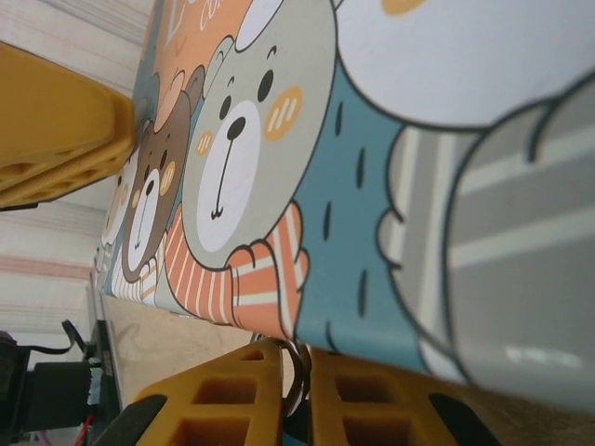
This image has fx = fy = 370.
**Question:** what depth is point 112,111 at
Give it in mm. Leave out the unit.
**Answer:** 107

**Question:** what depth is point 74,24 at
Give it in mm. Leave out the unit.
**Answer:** 546

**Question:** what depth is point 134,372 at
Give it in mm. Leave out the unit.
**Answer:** 321

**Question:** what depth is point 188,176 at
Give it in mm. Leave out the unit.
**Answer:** 71

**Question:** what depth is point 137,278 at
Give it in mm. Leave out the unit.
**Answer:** 86

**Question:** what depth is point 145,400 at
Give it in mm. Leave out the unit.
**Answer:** 63

